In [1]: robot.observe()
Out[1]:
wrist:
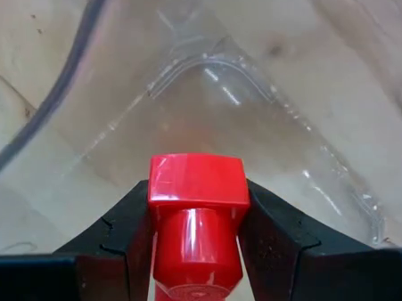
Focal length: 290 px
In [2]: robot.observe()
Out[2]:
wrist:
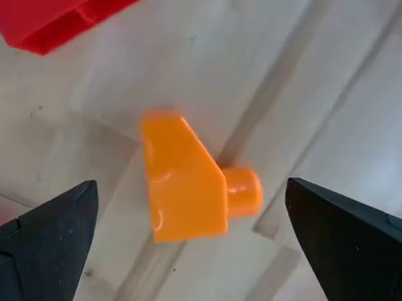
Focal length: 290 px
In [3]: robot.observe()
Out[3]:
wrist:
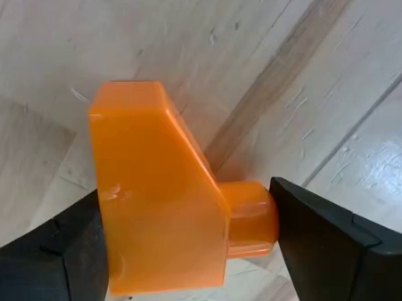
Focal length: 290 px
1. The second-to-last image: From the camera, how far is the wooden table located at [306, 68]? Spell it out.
seventeen centimetres
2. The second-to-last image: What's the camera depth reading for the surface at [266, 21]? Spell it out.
fifteen centimetres
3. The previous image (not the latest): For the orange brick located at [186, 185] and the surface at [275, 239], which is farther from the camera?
the surface at [275, 239]
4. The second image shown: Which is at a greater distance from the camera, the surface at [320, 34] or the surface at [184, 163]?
the surface at [320, 34]
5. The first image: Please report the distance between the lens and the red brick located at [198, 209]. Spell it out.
nine centimetres
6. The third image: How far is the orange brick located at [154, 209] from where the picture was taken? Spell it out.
eight centimetres
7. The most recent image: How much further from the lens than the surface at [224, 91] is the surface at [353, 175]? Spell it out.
two centimetres
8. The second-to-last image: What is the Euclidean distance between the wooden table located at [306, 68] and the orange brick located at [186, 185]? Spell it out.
nine centimetres
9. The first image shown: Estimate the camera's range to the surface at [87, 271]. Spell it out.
four centimetres
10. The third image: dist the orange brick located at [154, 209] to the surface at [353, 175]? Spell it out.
nine centimetres
